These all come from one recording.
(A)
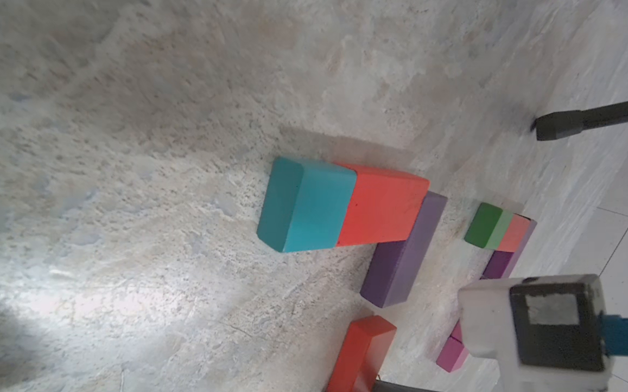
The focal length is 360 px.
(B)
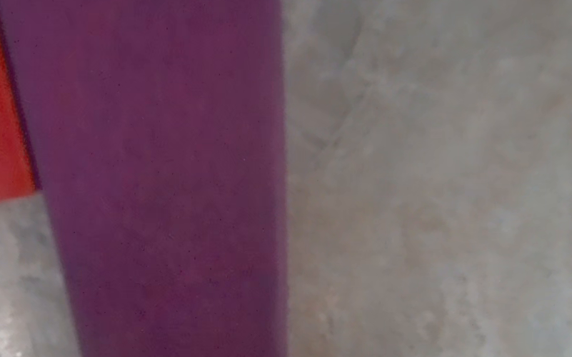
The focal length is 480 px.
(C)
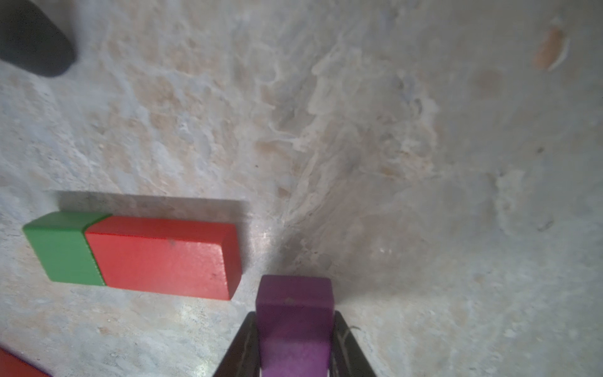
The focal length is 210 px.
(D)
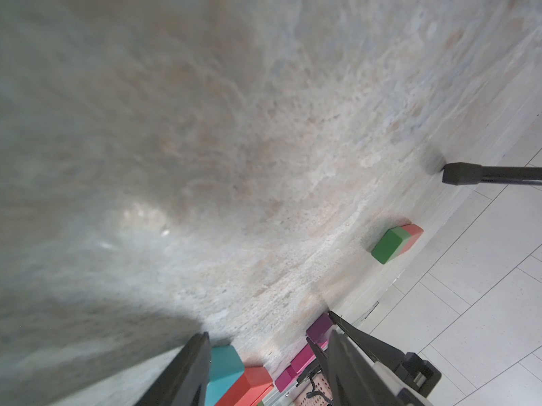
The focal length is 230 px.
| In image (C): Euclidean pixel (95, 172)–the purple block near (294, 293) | 0.104m |
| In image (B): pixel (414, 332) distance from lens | 0.091m |
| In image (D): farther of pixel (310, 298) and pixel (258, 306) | pixel (310, 298) |
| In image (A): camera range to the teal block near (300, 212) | 0.125m |
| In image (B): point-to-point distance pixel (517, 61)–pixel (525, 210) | 0.023m |
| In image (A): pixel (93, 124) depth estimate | 0.080m |
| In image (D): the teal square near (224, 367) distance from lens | 0.105m |
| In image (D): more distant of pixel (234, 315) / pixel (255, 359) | pixel (255, 359) |
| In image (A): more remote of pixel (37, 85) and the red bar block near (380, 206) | the red bar block near (380, 206) |
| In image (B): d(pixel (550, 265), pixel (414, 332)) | 0.025m |
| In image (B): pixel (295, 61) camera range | 0.072m |
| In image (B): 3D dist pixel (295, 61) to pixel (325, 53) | 0.004m |
